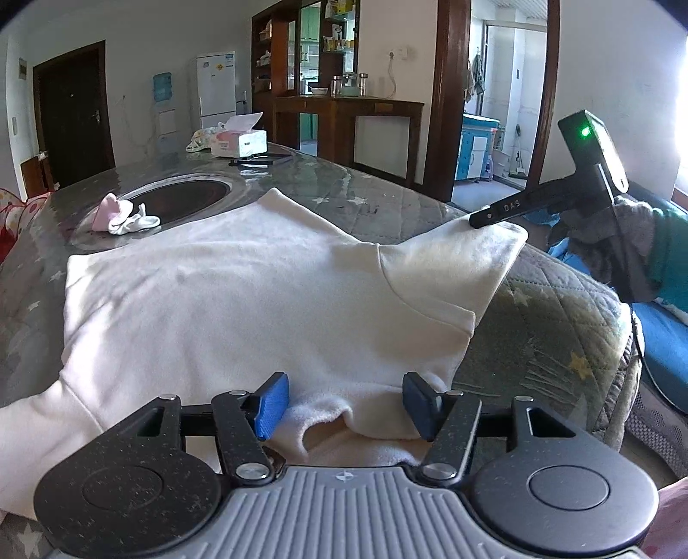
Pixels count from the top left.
Prompt: Along the viewing direction, how far away is the surface at x=257, y=33, in m? No need to be exact.
Response: 3.10

Prompt: Estimate the camera's range to the neckline seen at x=326, y=413. [m] No need to be exact.
Response: 0.15

Prompt: quick q: the cream sweatshirt seen at x=241, y=293 farther from cam than the surface at x=267, y=190? Return a boolean.
Response: false

Prompt: Camera-to-surface at x=148, y=148 range, in m? No need to be exact.
Response: 3.27

